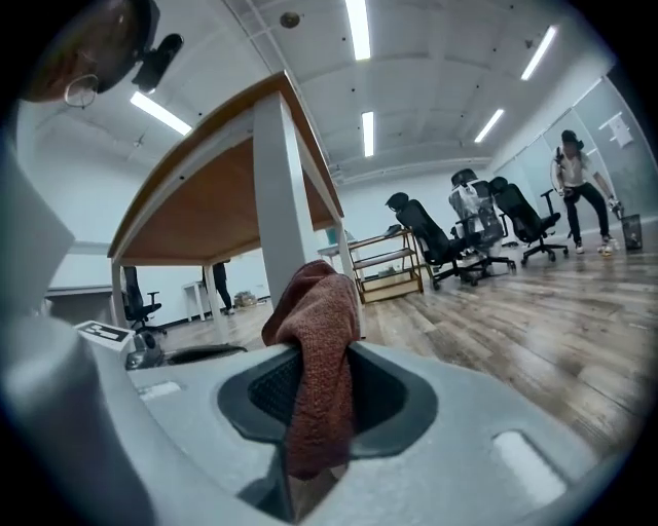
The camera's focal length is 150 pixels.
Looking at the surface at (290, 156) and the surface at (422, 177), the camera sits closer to the surface at (290, 156).
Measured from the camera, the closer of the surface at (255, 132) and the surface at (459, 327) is the surface at (255, 132).
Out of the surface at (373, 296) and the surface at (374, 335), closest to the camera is the surface at (374, 335).
